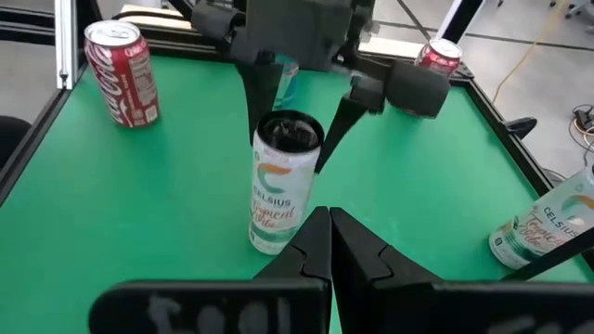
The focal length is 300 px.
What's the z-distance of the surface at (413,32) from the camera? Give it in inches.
Around 120 in
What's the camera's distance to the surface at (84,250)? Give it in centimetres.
Around 30 cm
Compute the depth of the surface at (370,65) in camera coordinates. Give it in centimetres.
Around 21 cm
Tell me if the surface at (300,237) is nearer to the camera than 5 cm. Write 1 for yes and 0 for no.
0
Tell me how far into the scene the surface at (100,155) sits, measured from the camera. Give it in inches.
Around 15 in
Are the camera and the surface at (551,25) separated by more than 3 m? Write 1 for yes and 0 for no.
1
